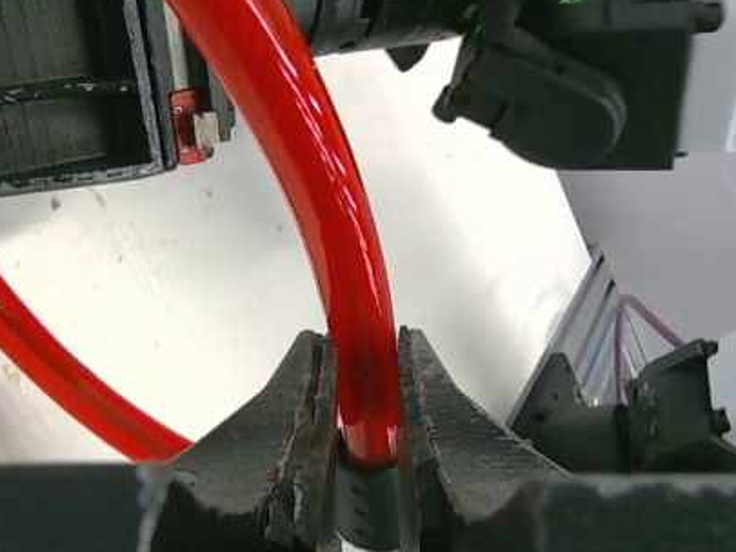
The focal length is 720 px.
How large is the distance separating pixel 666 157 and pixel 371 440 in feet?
0.54

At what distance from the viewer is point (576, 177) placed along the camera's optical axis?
713 millimetres

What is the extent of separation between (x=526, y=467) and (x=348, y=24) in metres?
0.17

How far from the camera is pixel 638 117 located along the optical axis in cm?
23.0

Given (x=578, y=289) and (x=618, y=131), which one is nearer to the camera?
(x=618, y=131)

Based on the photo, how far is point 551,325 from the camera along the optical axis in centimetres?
57.4

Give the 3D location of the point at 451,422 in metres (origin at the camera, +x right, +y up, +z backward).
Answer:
(0.011, -0.019, -0.093)

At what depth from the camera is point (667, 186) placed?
67.8 cm

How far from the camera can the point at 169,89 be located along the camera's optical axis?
0.18 m

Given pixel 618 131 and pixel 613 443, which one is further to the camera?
pixel 613 443

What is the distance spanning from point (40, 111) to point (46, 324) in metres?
0.08

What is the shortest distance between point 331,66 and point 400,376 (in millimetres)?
318

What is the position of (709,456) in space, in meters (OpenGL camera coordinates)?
(0.186, -0.098, -0.387)

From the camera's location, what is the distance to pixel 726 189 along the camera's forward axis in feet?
2.15

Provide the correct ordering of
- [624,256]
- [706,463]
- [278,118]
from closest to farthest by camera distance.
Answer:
[278,118] < [706,463] < [624,256]

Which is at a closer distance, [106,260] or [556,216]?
[106,260]

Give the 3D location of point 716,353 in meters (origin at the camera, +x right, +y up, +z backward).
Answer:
(0.198, -0.044, -0.404)

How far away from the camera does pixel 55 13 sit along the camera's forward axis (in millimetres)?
173

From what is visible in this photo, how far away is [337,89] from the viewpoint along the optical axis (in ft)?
1.33

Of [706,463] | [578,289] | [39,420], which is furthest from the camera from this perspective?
[578,289]

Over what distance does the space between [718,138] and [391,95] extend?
0.26 metres

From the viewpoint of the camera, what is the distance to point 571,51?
8.62 inches

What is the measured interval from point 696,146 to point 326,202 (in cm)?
17.5
